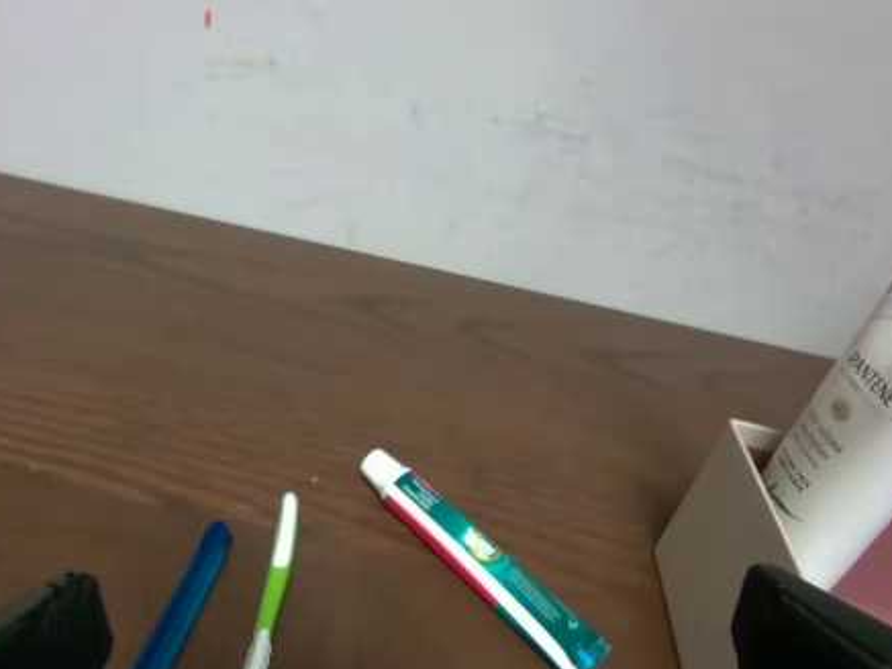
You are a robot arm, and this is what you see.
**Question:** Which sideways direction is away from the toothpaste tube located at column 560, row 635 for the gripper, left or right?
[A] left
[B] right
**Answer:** [A]

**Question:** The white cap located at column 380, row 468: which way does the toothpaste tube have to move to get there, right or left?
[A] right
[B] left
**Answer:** [B]

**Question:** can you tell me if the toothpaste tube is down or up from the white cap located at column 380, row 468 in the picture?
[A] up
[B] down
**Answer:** [B]

